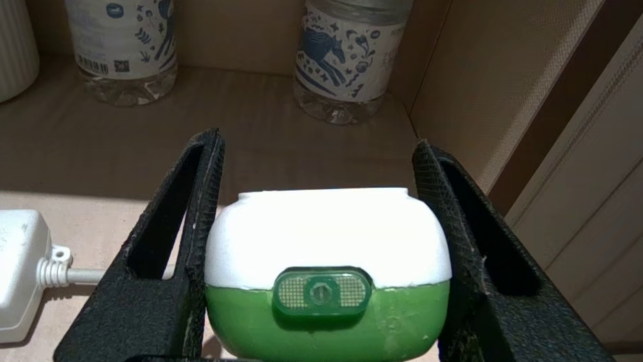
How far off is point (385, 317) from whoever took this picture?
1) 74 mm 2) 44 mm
1
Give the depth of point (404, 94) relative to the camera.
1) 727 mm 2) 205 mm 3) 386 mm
3
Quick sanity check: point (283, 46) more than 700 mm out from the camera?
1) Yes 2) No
2
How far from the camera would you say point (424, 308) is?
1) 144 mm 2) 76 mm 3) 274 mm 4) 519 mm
2
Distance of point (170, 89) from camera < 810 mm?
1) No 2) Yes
2
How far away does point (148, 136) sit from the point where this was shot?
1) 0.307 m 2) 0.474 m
1
